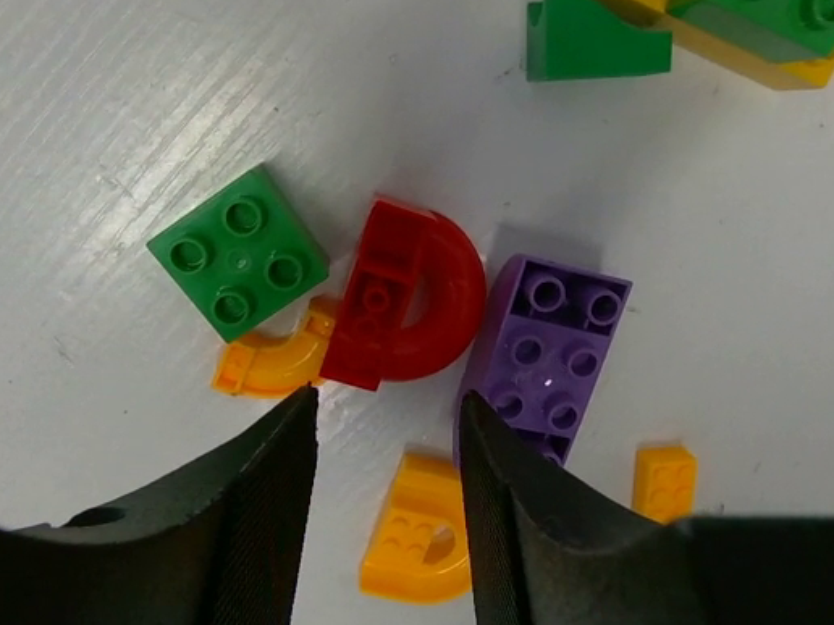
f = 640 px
Seen from the wrist camera, should the robot steer its gripper left or right to retreat from the longer brick at (550, 352)?
left
After turning this image a quarter turn clockwise, is the red arch above or below the square brick at (236, 252)?
below
With y growing downward, would a filter keeping objects whose y is smaller than the y of the longer brick at (550, 352) keep the square brick at (236, 252)?
yes
To slide the red arch until it touches the square brick at (236, 252), which way, right or left, must the red arch be pushed as seen in the image?
left
